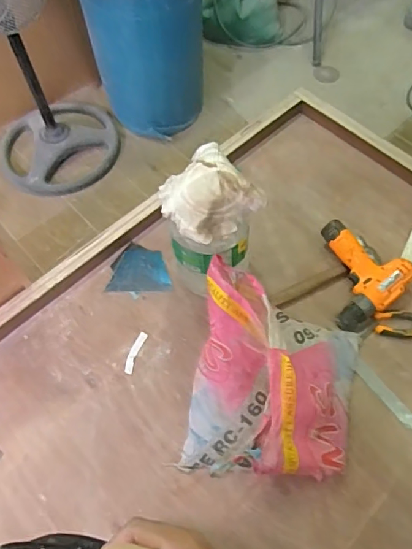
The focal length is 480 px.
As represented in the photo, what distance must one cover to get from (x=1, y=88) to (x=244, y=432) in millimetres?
1348

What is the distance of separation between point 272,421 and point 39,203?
1.027 m

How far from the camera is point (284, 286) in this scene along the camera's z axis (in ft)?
3.263

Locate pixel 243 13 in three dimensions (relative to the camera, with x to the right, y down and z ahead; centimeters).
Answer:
(13.7, -97.0, 174.6)

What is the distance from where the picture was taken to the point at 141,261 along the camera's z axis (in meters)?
1.040

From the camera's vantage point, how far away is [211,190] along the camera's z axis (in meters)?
0.753

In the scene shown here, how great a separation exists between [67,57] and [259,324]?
1226 mm

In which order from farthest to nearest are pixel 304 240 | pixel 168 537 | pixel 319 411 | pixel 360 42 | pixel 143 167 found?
pixel 360 42, pixel 143 167, pixel 304 240, pixel 319 411, pixel 168 537

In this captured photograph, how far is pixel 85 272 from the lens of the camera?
1.024 m

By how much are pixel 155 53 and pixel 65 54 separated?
0.382m

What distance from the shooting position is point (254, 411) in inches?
31.49

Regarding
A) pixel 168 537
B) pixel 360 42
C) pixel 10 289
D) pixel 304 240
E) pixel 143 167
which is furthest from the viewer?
pixel 360 42

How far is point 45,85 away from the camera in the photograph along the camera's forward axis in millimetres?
1574

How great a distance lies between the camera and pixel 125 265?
3.406 ft

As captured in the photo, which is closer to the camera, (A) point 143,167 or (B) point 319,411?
(B) point 319,411

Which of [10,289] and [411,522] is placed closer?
[411,522]

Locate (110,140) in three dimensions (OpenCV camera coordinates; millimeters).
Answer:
(-322, -452, 1616)

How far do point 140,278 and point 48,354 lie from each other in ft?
0.770

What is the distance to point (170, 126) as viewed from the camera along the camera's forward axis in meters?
1.580

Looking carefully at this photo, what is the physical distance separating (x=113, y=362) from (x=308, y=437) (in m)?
0.386

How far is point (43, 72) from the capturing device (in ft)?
5.070

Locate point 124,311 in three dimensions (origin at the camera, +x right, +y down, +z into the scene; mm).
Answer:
(-166, 74, 992)

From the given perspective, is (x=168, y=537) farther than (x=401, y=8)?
No
